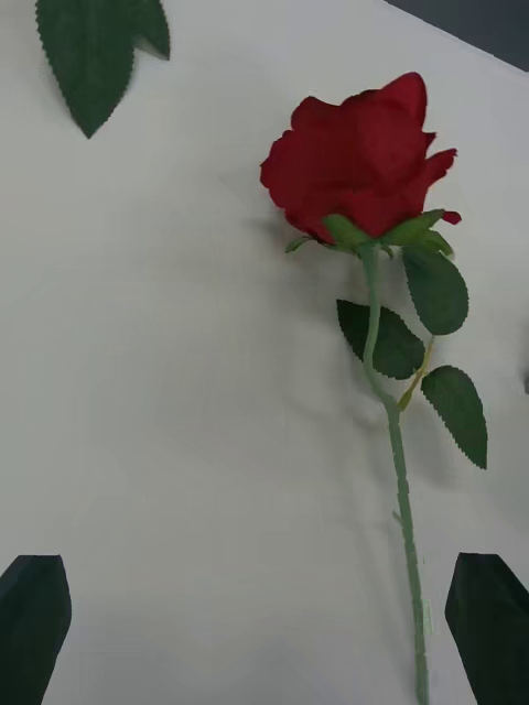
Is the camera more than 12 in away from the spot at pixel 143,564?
no
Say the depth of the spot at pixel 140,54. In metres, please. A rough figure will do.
Looks like 0.22 m.
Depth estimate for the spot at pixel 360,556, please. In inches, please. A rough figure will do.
Around 9 in.
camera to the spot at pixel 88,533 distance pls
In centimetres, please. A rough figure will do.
Around 19 cm.
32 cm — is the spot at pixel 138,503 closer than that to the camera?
yes
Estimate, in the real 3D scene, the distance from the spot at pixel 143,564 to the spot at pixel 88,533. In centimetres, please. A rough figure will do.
It's about 3 cm.
